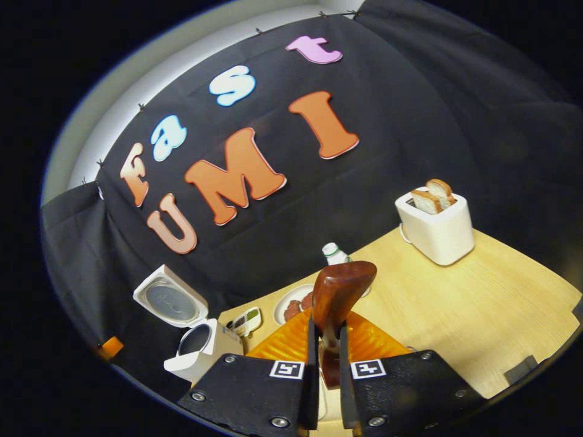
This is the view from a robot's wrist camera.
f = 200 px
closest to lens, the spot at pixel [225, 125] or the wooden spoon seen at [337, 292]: The wooden spoon seen at [337, 292].
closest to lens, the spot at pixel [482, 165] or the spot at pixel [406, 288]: The spot at pixel [406, 288].
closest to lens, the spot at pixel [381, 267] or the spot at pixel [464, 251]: The spot at pixel [464, 251].
